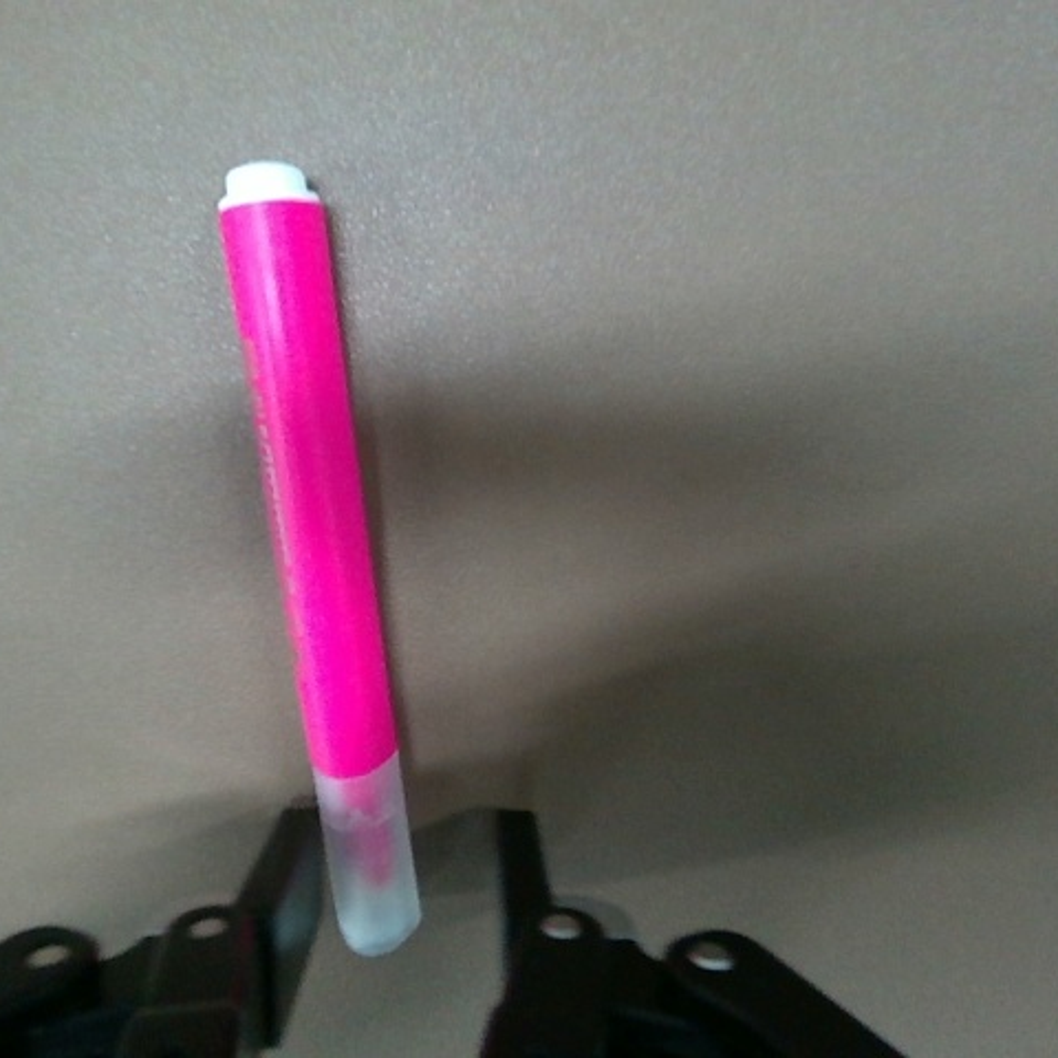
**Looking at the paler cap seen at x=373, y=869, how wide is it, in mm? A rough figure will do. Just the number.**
15

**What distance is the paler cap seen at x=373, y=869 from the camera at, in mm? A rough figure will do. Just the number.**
149

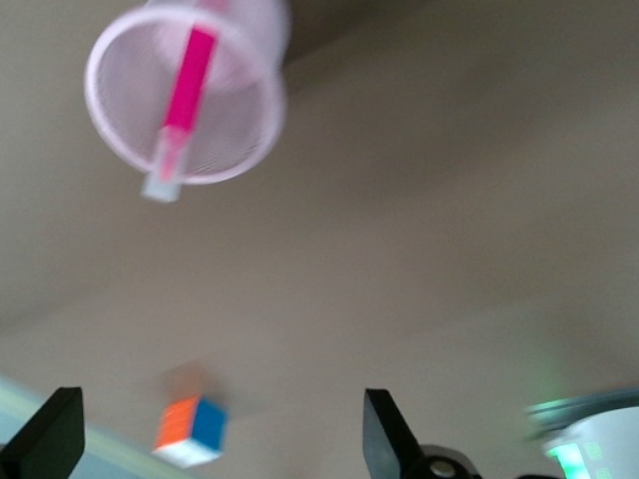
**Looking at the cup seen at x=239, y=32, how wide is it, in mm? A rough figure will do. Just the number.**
86

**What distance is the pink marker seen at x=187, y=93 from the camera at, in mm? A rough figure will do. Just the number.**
247

